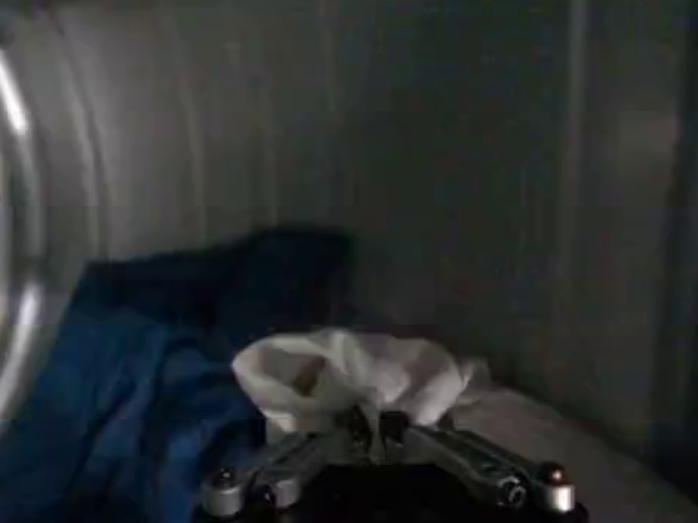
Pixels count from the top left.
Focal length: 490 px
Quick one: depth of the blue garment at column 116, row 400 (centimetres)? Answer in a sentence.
Looking through the camera, the blue garment at column 116, row 400 is about 35.6 centimetres away.

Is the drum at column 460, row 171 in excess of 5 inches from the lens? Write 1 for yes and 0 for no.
1

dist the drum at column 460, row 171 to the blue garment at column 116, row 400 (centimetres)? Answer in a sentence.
The drum at column 460, row 171 and the blue garment at column 116, row 400 are 29.2 centimetres apart.

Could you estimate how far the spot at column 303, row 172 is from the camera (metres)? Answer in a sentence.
The camera is separated from the spot at column 303, row 172 by 0.329 metres.

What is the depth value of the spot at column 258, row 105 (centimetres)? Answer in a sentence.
From the lens, the spot at column 258, row 105 is about 34.1 centimetres away.

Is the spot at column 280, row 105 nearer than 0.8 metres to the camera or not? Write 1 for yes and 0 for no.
1

